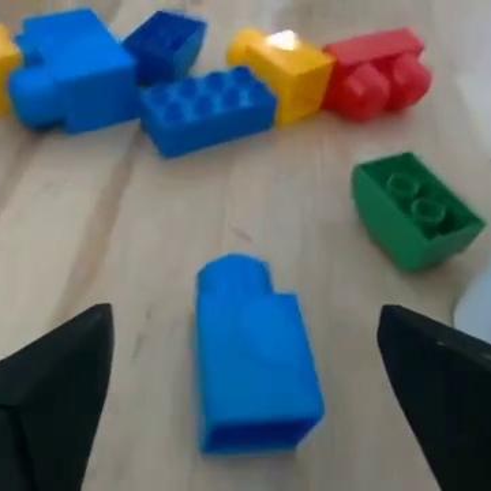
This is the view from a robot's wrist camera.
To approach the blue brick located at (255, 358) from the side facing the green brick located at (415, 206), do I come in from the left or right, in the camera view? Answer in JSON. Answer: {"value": "right"}
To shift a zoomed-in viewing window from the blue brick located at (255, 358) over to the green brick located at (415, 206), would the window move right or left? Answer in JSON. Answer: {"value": "right"}
